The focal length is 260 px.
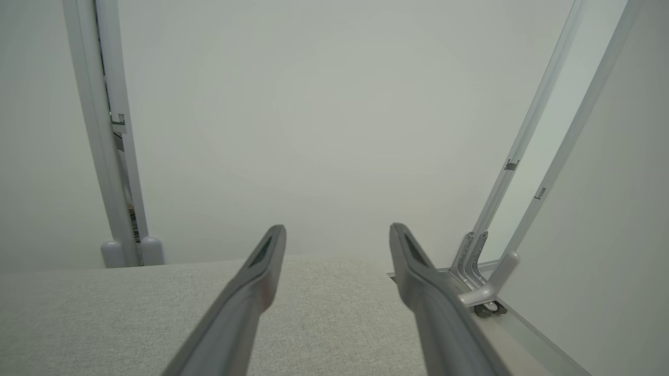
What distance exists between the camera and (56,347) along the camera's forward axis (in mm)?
194

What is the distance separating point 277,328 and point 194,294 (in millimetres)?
99

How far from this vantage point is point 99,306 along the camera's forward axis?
237 millimetres

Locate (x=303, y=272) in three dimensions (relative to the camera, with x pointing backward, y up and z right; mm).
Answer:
(-348, -87, -41)

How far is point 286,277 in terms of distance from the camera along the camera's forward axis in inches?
13.00

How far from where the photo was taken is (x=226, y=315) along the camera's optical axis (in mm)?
67

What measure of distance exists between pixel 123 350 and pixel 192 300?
0.07m

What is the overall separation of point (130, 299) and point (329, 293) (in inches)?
8.26

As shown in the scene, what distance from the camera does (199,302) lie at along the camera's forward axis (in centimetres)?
26.8

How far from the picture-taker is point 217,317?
6.6cm

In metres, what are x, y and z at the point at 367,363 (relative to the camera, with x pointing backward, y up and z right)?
(-0.245, -0.149, 0.032)

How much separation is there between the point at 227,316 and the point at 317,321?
0.755 ft

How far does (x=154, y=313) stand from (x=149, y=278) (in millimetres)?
60

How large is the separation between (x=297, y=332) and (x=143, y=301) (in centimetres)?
15.8

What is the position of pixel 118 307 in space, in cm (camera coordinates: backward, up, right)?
(-24.1, -9.6, -20.7)

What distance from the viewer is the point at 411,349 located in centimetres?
27.2

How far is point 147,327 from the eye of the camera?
0.750ft

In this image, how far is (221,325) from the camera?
0.210ft
